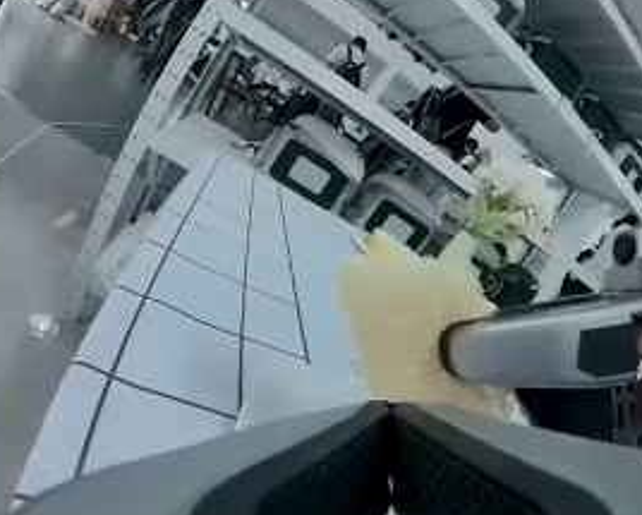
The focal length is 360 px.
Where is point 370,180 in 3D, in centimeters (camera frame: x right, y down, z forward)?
(17.9, -28.7, 131.5)

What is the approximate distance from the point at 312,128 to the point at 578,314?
41.99 inches

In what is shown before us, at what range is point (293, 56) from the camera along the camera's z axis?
0.847 m

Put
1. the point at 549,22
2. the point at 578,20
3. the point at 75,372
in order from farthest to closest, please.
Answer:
the point at 549,22 → the point at 578,20 → the point at 75,372

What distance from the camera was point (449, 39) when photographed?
114.6cm

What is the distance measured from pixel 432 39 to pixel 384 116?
25.53 inches

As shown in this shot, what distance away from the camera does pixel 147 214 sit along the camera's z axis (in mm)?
1417

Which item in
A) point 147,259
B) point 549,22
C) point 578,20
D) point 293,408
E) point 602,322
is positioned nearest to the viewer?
point 602,322

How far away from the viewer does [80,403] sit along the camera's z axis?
141mm

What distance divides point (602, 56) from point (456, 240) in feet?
4.330

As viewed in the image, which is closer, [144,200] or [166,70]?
[166,70]

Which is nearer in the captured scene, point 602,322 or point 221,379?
point 602,322

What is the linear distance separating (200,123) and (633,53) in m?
1.669

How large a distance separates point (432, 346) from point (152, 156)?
1365 mm

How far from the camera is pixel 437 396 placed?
0.144m

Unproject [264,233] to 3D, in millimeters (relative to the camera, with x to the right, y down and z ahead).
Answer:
(-67, -28, 430)

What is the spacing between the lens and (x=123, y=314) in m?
0.199

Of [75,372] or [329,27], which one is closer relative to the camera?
[75,372]

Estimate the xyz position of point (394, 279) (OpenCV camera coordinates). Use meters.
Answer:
(0.031, 0.010, 0.154)

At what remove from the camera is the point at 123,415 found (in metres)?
0.150

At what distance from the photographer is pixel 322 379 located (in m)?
0.239

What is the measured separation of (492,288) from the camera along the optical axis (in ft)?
5.300

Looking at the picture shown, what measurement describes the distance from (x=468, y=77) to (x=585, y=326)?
164.8 cm
